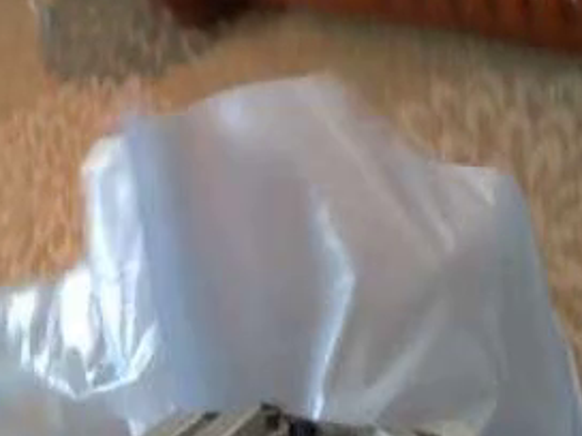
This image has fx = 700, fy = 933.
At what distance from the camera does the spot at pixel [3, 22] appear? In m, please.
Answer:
1.131m
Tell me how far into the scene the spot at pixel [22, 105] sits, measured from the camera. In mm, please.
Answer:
990mm
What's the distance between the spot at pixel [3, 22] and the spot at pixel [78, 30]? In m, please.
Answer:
0.153m
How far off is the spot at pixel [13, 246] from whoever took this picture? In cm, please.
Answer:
82.9cm
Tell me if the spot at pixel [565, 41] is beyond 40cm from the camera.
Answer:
Yes
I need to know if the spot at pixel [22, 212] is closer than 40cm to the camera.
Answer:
No
